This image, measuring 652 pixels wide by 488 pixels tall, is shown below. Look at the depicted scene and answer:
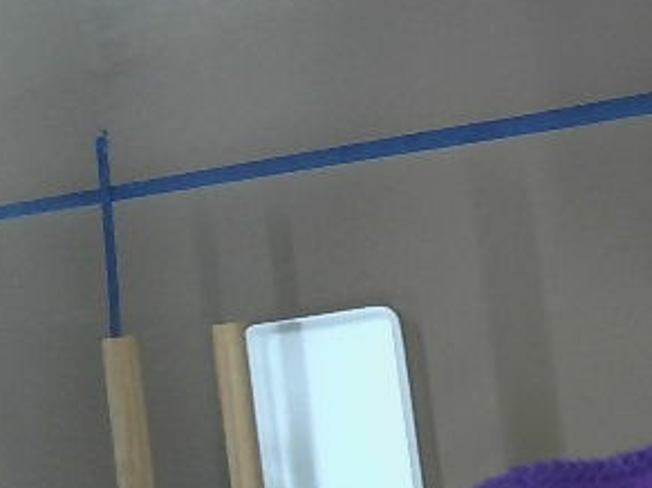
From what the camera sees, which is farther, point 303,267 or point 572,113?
point 303,267

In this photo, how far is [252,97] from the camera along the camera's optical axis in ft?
2.04

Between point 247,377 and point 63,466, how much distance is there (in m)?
0.30

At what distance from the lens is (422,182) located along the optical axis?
0.55m

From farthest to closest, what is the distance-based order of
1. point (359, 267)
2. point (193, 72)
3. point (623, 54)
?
point (193, 72)
point (359, 267)
point (623, 54)

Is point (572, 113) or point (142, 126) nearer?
point (572, 113)

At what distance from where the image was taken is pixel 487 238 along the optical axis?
1.715 feet

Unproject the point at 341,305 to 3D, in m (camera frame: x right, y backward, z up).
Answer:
(0.009, -0.584, -0.035)

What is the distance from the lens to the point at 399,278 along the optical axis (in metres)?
0.56

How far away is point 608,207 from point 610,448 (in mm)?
116

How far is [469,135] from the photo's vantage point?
529 millimetres

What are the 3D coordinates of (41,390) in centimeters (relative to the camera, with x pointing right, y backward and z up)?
(-19.5, -75.2, -10.2)

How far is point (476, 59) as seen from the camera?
0.53 meters

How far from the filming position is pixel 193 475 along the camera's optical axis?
660 mm

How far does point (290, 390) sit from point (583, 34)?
10.34 inches

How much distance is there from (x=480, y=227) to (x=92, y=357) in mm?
313

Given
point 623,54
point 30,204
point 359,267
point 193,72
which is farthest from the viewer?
point 30,204

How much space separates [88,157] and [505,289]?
0.33 metres

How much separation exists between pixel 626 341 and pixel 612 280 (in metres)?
0.03

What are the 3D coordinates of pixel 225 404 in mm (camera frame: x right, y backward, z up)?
(-46, -493, -75)

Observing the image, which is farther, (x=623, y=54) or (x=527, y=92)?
(x=527, y=92)

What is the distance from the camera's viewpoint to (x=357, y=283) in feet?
1.89

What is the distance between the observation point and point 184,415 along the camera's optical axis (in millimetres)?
663
